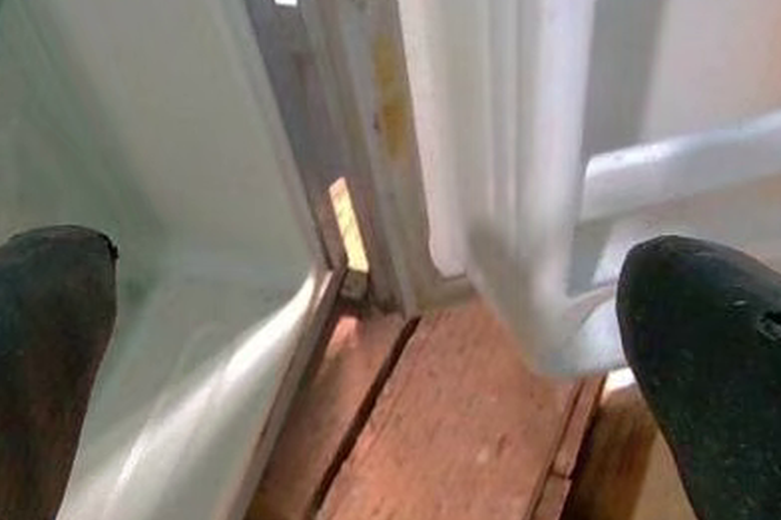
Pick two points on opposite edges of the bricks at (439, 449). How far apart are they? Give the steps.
Physical size ≈ 9.0 cm
Edges: (370, 414), (537, 499)
Apparent size = √((537 - 370)² + (499 - 414)²) = 187 px
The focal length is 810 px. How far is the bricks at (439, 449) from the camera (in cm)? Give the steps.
Depth = focal length · physical size / apparent size = 810 · 9.0 / 187 = 39.0 cm
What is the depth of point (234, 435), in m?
0.363
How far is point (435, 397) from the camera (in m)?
0.412
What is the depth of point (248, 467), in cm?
35.8
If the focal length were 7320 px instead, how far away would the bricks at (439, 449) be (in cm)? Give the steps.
Depth = focal length · physical size / apparent size = 7320 · 9.0 / 187 = 352.3 cm
